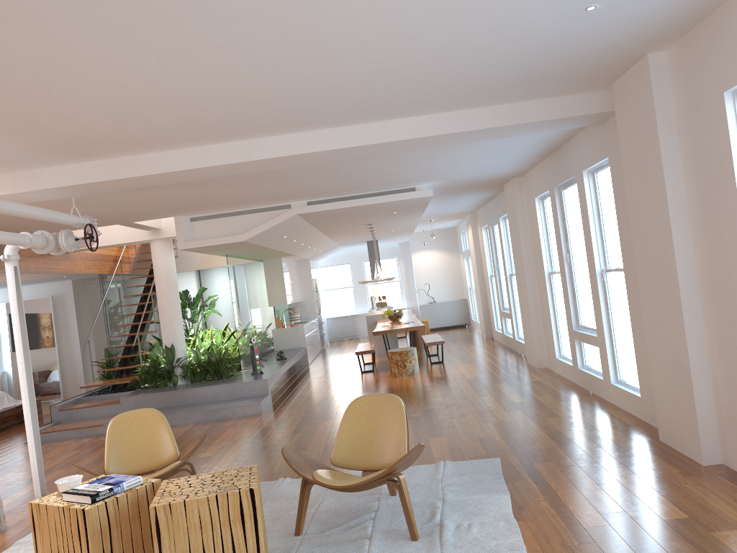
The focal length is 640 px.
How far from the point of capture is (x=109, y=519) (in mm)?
3471

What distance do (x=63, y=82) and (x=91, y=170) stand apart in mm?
1928

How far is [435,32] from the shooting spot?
11.3 feet

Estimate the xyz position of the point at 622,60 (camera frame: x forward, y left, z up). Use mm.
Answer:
(4382, -1747, 1485)

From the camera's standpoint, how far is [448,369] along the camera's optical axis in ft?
33.0

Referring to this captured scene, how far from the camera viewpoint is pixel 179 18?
2.87 metres

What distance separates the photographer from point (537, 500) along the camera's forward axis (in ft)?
13.3

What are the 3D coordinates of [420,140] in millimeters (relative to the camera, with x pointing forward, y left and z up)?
(5313, -434, 1129)

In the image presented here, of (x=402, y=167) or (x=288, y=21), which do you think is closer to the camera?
(x=288, y=21)

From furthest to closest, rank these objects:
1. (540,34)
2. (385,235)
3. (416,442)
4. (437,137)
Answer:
(385,235) > (416,442) > (437,137) > (540,34)

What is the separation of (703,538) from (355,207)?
6016 millimetres

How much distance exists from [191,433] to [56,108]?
15.7 feet

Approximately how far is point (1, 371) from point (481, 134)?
11549 mm

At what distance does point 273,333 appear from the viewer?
521 inches

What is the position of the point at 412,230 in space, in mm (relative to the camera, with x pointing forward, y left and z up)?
(14079, -961, 1008)

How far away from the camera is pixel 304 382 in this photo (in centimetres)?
1064

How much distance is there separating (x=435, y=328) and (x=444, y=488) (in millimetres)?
13265

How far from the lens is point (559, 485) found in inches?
168

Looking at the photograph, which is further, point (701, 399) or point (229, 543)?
point (701, 399)

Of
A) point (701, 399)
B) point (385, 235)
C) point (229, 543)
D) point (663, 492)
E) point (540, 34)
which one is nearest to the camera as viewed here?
point (229, 543)

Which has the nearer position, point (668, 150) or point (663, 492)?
point (663, 492)

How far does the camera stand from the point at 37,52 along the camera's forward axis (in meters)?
3.02

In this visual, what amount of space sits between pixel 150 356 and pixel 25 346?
13.9 feet
